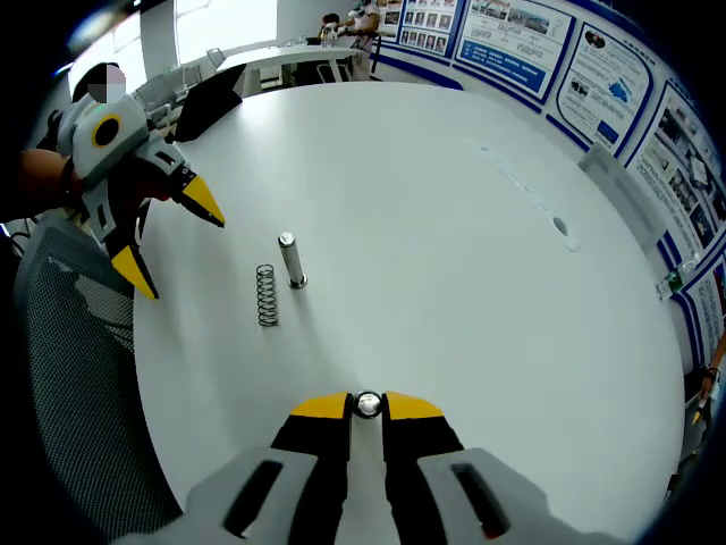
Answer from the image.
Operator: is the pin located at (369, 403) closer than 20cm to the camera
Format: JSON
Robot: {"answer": true}
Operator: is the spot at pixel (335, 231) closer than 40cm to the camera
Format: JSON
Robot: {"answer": true}
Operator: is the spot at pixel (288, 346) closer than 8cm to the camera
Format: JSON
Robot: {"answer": false}
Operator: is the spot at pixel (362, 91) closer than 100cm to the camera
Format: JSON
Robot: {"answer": true}
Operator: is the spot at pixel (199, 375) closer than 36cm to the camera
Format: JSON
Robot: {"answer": true}
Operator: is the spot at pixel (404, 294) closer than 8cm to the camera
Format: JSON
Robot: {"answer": false}
